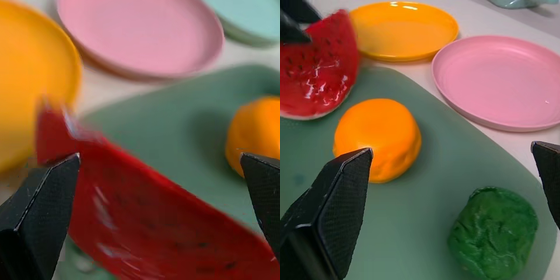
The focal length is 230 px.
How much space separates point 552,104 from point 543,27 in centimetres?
25.9

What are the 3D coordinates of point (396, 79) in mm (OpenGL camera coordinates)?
(-31, 82, -312)

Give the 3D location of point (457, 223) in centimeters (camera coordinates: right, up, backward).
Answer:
(2.5, -5.6, -15.2)

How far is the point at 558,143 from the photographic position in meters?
0.246

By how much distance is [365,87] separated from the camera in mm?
299

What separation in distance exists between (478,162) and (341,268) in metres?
0.180

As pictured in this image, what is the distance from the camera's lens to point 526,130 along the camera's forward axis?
0.248m

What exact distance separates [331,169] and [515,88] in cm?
28.7

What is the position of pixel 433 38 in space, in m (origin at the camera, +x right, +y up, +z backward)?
(0.023, 0.169, -0.383)

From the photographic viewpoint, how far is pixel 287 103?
223 mm

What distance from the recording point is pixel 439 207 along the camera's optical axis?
19.5cm

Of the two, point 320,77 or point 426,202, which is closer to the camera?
point 426,202

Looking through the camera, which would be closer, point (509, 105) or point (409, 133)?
point (409, 133)

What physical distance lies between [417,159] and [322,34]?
0.166m

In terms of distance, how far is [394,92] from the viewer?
0.294 metres

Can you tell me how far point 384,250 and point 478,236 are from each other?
0.249ft

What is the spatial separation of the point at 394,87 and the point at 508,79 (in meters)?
0.158

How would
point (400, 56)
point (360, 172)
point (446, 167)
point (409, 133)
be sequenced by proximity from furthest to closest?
1. point (400, 56)
2. point (446, 167)
3. point (409, 133)
4. point (360, 172)

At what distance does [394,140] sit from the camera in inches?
6.77

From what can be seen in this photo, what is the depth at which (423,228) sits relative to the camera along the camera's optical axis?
0.184m

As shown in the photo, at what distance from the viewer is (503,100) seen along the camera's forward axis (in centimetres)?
28.7

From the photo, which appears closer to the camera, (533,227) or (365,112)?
(533,227)

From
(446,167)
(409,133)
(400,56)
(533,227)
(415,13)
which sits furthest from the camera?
(415,13)
